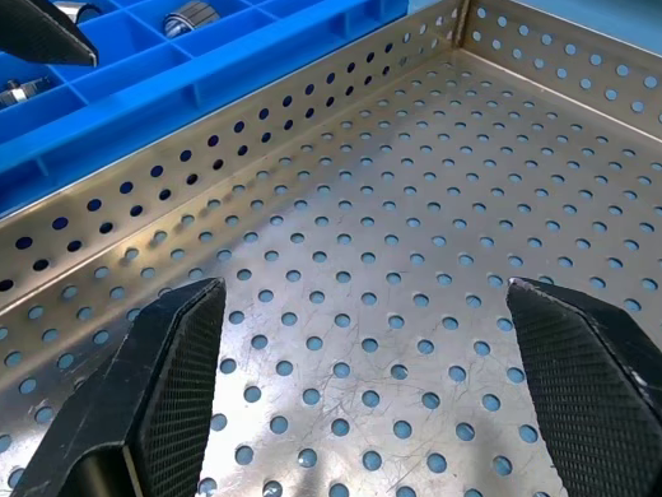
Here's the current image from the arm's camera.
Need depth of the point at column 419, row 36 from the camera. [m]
Relative to the camera, the point at column 419, row 36 sits at a depth of 0.298 m.
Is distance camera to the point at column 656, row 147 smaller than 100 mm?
no
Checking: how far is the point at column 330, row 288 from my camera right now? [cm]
The point at column 330, row 288 is at a depth of 21.2 cm.
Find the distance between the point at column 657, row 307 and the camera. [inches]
From where the picture was taken, the point at column 657, row 307 is about 8.2 in away.
